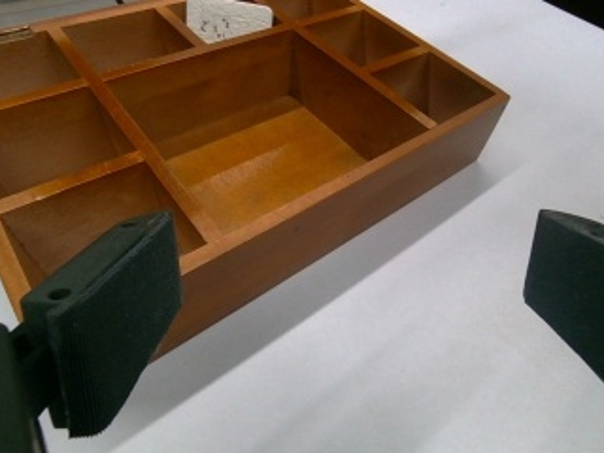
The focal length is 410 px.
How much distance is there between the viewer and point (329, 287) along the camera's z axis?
0.205 meters

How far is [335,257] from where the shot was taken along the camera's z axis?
21.6 centimetres

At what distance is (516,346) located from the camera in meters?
0.191

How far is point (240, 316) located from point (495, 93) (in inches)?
7.55

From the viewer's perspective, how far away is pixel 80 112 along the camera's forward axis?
21.4 cm

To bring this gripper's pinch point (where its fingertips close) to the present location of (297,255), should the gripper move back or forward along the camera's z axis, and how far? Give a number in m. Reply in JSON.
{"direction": "forward", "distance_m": 0.085}

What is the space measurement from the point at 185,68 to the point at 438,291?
0.185 meters

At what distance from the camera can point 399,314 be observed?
19.8 centimetres

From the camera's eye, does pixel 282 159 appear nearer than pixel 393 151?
No

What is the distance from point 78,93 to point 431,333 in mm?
209

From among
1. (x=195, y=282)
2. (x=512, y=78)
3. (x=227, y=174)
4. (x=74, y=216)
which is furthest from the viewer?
(x=512, y=78)

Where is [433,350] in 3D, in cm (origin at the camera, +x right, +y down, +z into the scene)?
(6.1, 5.8, 18.8)

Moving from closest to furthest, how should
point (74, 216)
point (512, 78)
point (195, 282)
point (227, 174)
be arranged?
point (195, 282), point (74, 216), point (227, 174), point (512, 78)

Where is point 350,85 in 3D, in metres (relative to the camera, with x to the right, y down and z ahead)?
(0.029, -0.084, 0.243)

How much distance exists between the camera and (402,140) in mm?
228

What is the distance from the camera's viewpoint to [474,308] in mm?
202

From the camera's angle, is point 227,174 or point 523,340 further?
point 227,174

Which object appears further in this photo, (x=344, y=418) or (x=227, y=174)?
(x=227, y=174)

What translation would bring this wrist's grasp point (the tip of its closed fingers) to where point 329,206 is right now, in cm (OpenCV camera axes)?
(-0.4, -1.1, 7.1)

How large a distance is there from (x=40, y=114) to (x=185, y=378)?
0.144 meters

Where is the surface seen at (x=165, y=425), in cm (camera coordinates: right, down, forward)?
(-5.3, 7.7, 16.2)

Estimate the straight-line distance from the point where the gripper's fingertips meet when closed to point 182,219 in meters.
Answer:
0.089

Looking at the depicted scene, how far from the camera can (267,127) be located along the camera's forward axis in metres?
0.275

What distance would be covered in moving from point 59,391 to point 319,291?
0.148 meters

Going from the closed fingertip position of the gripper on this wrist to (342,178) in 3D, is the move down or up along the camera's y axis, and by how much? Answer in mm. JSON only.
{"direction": "up", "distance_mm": 23}

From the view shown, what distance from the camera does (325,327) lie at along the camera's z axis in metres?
0.192

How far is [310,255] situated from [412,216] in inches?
2.84
